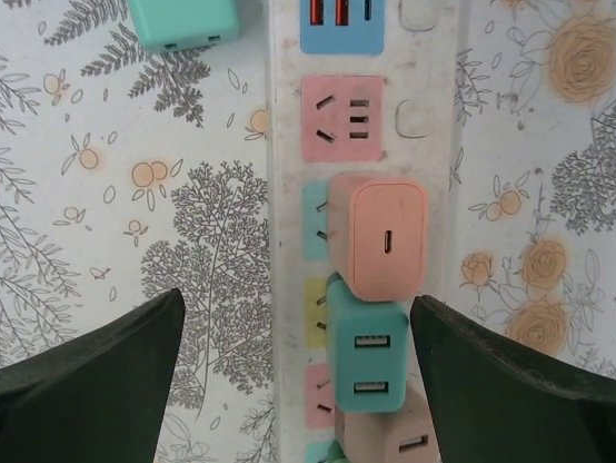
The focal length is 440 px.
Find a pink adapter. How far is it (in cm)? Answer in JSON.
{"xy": [377, 234], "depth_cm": 14.7}
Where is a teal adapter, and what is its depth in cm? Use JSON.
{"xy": [177, 15], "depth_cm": 16.6}
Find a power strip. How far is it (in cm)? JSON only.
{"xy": [401, 69], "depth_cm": 17.7}
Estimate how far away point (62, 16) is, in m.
0.182
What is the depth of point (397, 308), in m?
0.152
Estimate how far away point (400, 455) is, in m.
0.162
